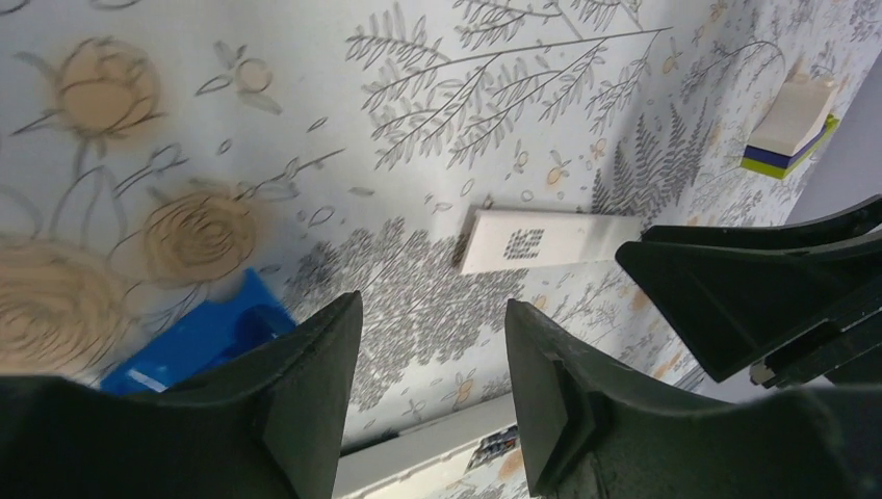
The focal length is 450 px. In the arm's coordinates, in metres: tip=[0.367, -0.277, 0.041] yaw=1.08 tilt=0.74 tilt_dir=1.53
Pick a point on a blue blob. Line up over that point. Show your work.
Blue blob: pixel (198, 339)
Spot straight below the gripper: (390, 273)
Gap right in the image ≈ -0.066 m
Gap up in the image ≈ 0.010 m, ignoring height (the point only appears below the landing spot because of the viewpoint)
Image right, in the arm's axes = (cos(yaw), sin(yaw)) = (cos(1.08), sin(1.08)) = (0.471, 0.882)
Image up, in the arm's axes = (-sin(yaw), cos(yaw)) = (-0.882, 0.471)
Move = gap right × image right + gap up × image up = -0.066 × (0.471, 0.882) + 0.010 × (-0.882, 0.471) = (-0.040, -0.054) m
New position = tip + move = (0.367, -0.277) + (-0.040, -0.054) = (0.327, -0.331) m
Distance to move = √((-0.040)² + (-0.054)²) = 0.067 m
Lined up already (within 0.02 m)? 0.067 ≥ 0.02, so no
